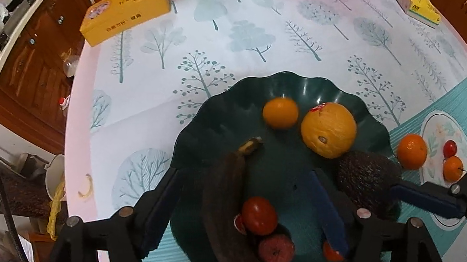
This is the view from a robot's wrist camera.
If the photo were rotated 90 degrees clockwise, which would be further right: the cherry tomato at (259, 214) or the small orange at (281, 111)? The small orange
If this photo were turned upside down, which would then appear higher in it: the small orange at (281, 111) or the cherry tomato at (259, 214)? The cherry tomato
